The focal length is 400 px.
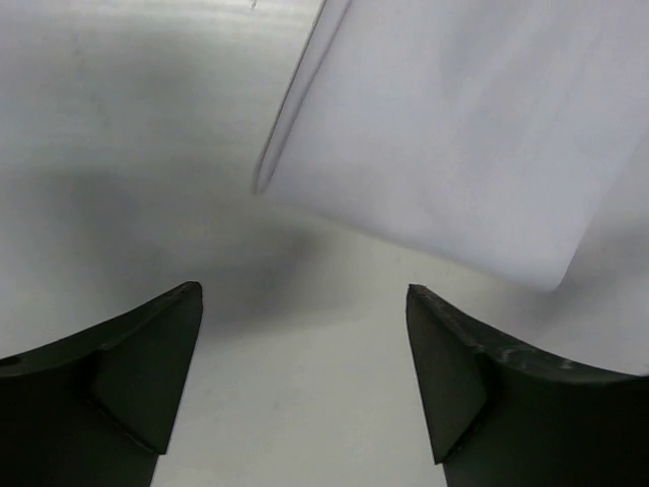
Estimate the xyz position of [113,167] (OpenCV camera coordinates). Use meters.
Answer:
(-0.081, -0.031, 0.157)

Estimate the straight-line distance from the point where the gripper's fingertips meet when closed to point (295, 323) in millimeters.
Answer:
82

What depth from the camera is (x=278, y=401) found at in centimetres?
25.2

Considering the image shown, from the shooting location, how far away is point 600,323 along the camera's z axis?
344 mm

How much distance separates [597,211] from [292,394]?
0.240 meters

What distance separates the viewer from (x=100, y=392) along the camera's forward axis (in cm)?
8.4

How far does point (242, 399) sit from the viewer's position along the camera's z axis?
0.790 ft

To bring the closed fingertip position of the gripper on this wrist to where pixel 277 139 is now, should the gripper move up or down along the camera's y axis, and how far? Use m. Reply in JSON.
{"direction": "up", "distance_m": 0.064}

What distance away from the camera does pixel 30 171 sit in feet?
0.484

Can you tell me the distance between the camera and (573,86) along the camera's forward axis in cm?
21.3

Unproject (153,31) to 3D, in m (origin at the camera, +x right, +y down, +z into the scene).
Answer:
(-0.058, -0.077, 0.140)

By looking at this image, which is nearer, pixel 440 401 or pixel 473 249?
pixel 440 401

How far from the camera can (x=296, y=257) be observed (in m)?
0.206

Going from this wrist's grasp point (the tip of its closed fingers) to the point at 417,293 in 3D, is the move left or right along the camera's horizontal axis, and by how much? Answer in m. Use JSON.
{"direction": "right", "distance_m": 0.040}

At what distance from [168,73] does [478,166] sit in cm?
16.1

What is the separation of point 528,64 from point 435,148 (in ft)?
0.202

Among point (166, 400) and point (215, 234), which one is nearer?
point (166, 400)

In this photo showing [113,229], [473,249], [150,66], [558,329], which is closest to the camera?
[150,66]

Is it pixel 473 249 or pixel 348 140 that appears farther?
pixel 473 249

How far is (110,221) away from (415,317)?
12.9 centimetres

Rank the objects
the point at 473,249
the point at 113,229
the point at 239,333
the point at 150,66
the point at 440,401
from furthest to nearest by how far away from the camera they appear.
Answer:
the point at 473,249
the point at 239,333
the point at 113,229
the point at 150,66
the point at 440,401

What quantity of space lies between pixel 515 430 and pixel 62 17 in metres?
0.171

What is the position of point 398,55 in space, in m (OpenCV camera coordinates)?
(0.036, -0.084, 0.173)

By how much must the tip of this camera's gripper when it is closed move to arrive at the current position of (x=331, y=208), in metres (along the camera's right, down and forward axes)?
(0.012, -0.036, 0.049)

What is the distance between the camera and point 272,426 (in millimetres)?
262

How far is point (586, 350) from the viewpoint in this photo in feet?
1.178

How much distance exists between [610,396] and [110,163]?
167 millimetres
